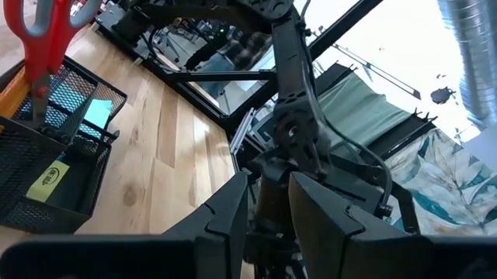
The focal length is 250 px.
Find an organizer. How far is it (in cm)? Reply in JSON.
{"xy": [29, 149], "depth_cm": 16.5}
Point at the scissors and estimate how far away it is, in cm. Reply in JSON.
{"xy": [45, 37], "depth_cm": 18.4}
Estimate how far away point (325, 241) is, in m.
0.069
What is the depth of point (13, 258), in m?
0.035
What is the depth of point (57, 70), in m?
0.210
